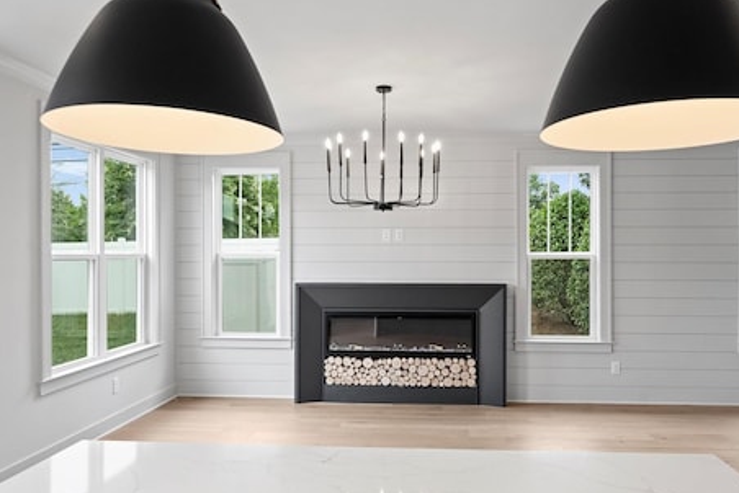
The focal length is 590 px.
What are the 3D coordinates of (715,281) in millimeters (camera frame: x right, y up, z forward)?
(3138, -319, 5205)

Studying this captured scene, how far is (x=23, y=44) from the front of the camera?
3422 millimetres

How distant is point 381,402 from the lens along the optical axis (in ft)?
17.9

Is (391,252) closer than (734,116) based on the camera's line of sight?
No

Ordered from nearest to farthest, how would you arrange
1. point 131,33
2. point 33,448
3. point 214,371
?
point 131,33
point 33,448
point 214,371

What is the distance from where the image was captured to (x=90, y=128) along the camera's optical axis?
4.17 feet

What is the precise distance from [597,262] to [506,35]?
2977 millimetres

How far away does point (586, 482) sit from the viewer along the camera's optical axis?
124 centimetres

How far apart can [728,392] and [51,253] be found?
5.64m

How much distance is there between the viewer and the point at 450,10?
9.23 ft

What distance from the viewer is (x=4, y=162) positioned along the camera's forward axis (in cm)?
366

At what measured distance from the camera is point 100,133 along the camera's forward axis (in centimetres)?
131

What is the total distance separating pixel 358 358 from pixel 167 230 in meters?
2.15

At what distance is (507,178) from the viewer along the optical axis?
5.48 m

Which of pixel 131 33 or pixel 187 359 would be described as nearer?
pixel 131 33

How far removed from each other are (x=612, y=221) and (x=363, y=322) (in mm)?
2488

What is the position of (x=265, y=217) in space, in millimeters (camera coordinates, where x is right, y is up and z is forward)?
(-997, 274, 5846)

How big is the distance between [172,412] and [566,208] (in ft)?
13.1

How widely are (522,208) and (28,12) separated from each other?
4001mm

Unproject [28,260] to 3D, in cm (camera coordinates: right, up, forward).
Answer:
(-214, -9, 388)

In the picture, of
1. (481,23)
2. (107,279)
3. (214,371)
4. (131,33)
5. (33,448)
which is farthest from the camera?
(214,371)

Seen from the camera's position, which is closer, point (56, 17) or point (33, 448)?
point (56, 17)

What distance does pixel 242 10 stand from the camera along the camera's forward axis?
2902mm
